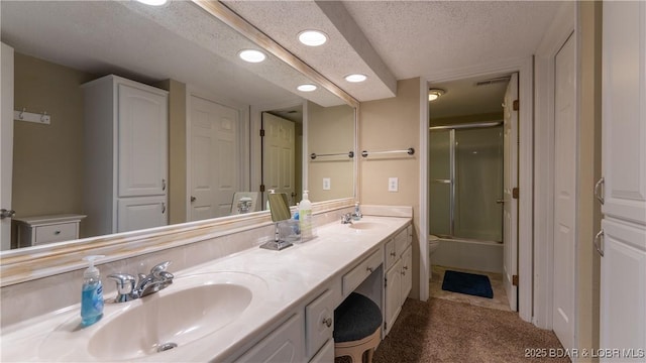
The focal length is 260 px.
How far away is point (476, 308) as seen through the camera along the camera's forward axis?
7.25 ft

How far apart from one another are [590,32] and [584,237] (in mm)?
878

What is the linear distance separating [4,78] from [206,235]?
0.73m

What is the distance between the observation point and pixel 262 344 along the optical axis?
2.15 ft

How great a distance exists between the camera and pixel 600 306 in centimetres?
109

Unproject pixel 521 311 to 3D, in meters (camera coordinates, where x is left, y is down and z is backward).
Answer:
(-1.54, 1.01, -2.05)

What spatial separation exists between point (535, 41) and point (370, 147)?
137 centimetres

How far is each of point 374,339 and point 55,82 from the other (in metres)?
1.49

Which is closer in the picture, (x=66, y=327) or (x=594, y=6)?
(x=66, y=327)

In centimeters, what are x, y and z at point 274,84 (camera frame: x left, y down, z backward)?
(29, -58, -158)

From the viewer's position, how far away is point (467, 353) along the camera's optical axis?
5.40 ft

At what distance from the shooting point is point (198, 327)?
0.86 meters

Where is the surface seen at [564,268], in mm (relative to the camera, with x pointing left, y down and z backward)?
(-1520, 549, -1662)

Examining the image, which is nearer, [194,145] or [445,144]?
[194,145]

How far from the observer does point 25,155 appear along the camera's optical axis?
0.68 m

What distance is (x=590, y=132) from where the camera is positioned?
112 cm

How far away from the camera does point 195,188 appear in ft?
3.64

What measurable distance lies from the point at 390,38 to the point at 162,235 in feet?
5.56

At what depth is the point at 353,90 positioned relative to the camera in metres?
2.25

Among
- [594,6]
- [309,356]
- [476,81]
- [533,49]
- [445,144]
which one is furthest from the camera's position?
[445,144]

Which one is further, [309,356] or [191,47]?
[191,47]

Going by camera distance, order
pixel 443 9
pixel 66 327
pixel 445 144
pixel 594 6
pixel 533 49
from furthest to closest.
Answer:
1. pixel 445 144
2. pixel 533 49
3. pixel 443 9
4. pixel 594 6
5. pixel 66 327

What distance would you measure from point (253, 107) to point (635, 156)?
5.04 feet
